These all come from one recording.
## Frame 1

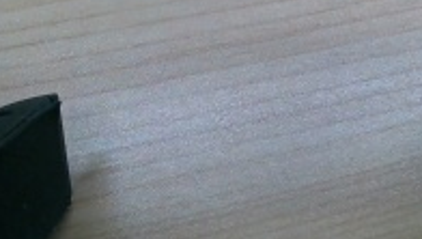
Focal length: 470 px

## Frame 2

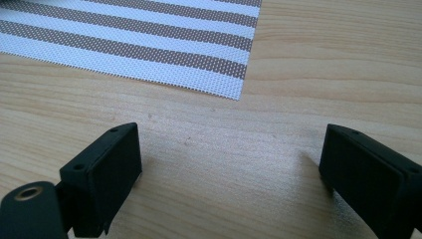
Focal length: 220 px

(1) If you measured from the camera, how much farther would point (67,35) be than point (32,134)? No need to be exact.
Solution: 3 centimetres
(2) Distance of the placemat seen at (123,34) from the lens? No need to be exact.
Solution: 14 centimetres
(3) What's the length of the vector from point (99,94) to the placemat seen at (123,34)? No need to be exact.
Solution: 5 centimetres
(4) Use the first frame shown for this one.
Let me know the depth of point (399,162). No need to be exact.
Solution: 10 centimetres
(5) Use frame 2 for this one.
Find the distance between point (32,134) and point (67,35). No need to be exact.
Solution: 7 centimetres
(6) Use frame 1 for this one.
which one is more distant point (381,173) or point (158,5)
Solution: point (158,5)
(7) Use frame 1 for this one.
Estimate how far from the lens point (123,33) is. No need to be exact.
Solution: 12 centimetres
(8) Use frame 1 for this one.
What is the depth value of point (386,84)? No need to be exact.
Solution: 11 centimetres
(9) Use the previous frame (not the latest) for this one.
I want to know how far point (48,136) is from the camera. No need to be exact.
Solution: 8 centimetres
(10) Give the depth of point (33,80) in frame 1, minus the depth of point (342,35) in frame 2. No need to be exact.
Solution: -3 centimetres
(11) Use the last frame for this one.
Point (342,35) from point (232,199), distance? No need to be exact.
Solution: 13 centimetres
